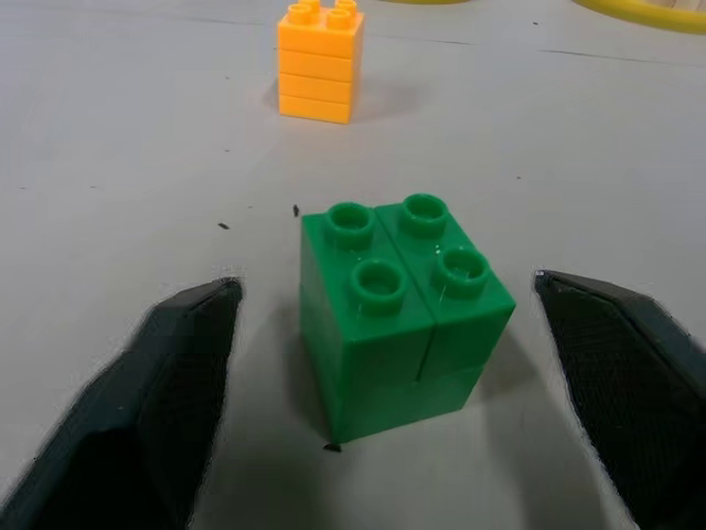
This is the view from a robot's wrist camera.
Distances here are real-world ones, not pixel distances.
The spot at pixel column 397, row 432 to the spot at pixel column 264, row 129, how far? 148 mm
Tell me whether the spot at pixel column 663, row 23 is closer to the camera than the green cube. no
